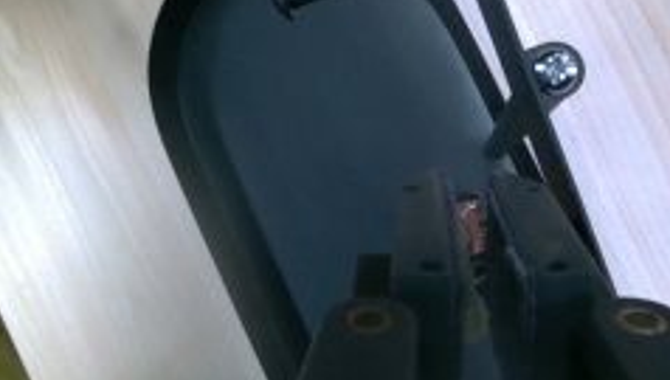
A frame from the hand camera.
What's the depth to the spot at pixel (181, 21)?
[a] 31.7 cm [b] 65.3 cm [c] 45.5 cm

a

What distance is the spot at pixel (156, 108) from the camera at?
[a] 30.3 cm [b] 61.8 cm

a

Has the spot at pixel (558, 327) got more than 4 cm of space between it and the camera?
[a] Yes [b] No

a

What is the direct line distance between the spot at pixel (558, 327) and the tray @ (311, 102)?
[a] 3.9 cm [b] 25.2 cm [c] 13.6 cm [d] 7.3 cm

b

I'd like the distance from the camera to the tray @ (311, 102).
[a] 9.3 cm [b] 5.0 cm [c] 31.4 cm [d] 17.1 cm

c

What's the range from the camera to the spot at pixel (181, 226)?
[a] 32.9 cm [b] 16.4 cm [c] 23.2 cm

a

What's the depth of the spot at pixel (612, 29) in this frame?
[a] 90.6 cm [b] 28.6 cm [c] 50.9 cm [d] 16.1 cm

b

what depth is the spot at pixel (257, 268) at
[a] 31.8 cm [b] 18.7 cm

a

